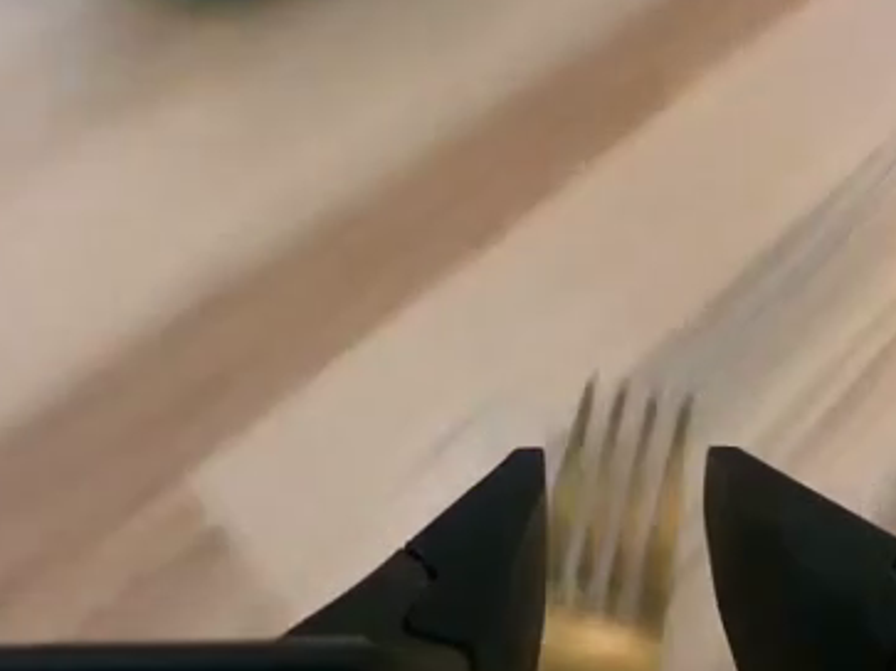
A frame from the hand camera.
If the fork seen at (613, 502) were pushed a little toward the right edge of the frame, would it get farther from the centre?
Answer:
yes
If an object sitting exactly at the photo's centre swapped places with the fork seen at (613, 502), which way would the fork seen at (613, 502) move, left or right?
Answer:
left
